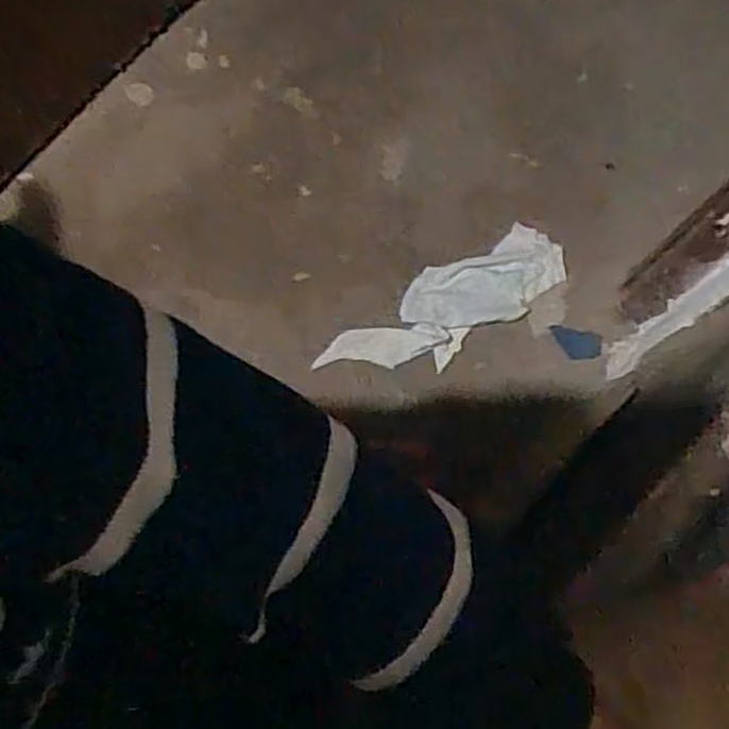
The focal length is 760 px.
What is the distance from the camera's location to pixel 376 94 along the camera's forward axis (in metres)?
1.139

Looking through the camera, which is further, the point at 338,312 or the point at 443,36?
the point at 443,36

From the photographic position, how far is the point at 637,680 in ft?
1.213

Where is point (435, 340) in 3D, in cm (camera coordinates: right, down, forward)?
(9.7, -3.3, 103.9)

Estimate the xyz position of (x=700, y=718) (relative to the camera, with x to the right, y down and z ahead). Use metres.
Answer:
(0.159, 0.167, 0.358)

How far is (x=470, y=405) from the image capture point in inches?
40.96

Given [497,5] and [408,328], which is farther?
[497,5]

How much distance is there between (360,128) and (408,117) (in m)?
0.073

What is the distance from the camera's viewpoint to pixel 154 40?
3.796ft

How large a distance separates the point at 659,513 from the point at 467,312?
64.3 centimetres

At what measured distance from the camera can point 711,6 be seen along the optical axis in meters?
1.150

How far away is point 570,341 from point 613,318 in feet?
0.216

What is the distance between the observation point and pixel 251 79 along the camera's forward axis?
1141mm

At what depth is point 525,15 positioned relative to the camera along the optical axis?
1.175 m

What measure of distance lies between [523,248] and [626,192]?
0.171 meters

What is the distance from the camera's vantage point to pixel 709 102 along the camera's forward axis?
1.108 meters

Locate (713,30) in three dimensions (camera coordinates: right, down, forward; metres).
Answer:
(0.525, -0.503, 1.142)

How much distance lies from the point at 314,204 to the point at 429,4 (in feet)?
1.223

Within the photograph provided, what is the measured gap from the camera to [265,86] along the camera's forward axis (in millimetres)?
1132

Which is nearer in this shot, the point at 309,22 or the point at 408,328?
the point at 408,328

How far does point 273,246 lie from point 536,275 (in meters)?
0.374
